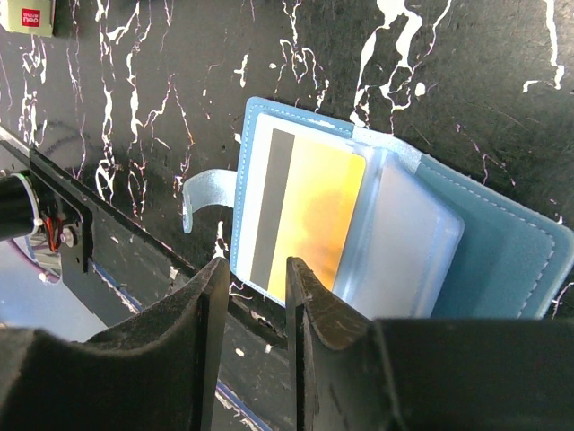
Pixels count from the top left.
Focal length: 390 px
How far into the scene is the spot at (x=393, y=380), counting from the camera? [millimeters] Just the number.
31
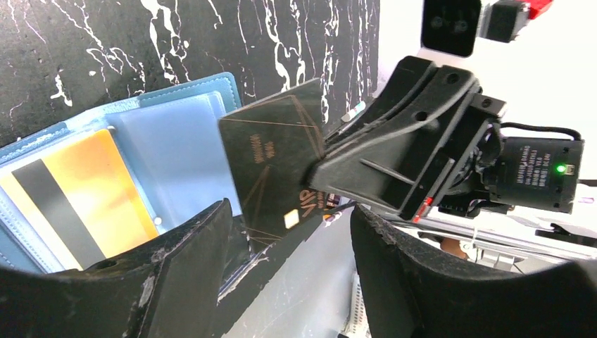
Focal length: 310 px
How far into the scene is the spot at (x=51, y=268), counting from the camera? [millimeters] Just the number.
157
